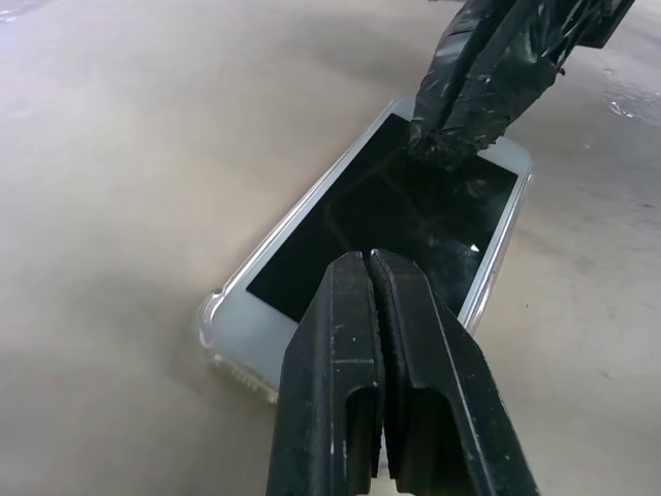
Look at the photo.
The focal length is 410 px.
Q1. The spot at [161, 164] is how far from the camera, in centimeters?
A1. 13.1 centimeters

Q2. Tell me how far into the scene the spot at [46, 364] sits, measured from the camera. Report lengths in centimeters.
A2. 9.2 centimeters

Q3. please estimate depth for the spot at [495, 101]
Report lengths in centimeters.
A3. 11.4 centimeters

Q4. please estimate depth for the spot at [555, 303]
Report lengths in centimeters.
A4. 12.8 centimeters

Q5. Which is closer to the camera if you compare the spot at [564, 347] and the spot at [514, 203]?
A5. The spot at [564, 347]

